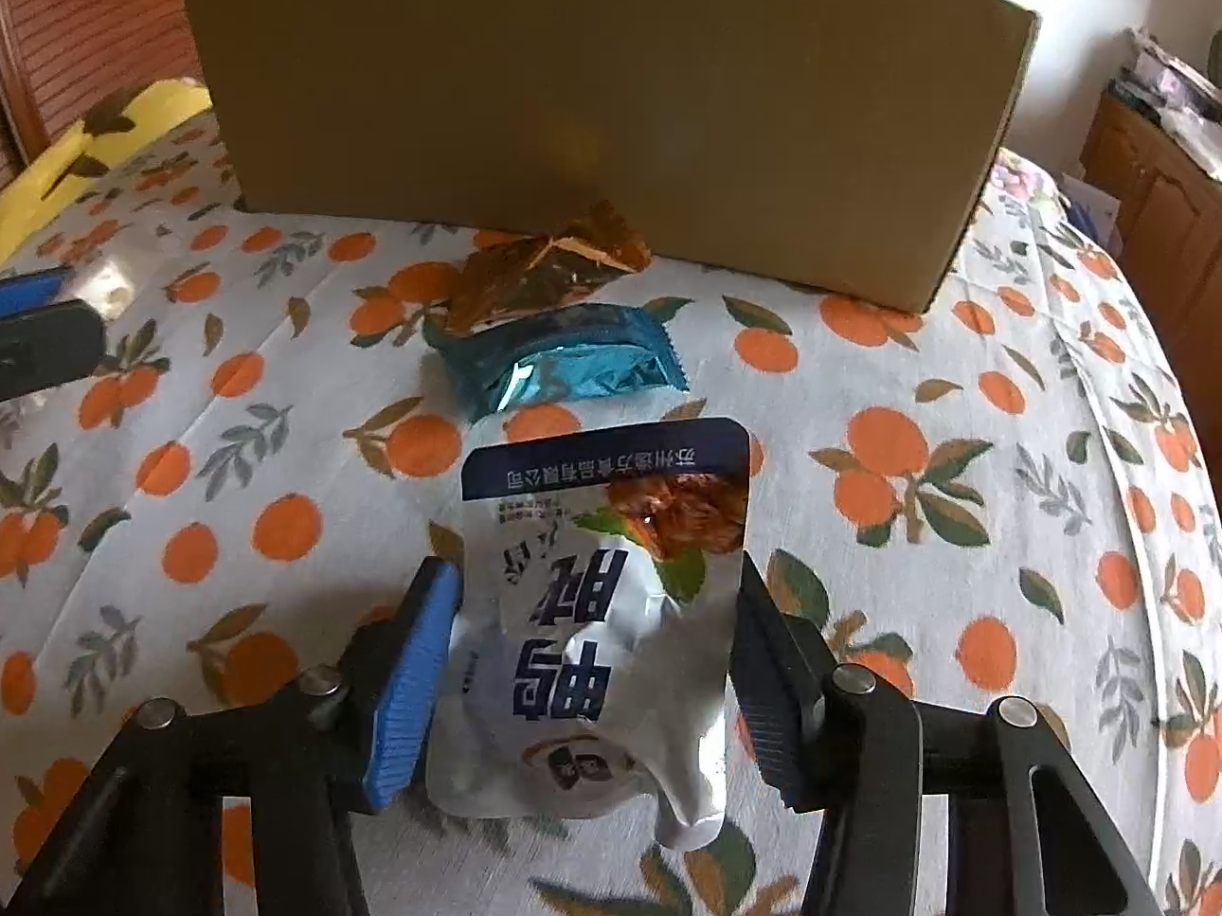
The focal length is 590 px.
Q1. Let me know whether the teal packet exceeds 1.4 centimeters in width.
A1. yes

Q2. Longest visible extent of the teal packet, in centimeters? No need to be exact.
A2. 6

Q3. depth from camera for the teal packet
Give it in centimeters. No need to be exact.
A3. 16

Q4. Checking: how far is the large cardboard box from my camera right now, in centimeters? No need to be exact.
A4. 15

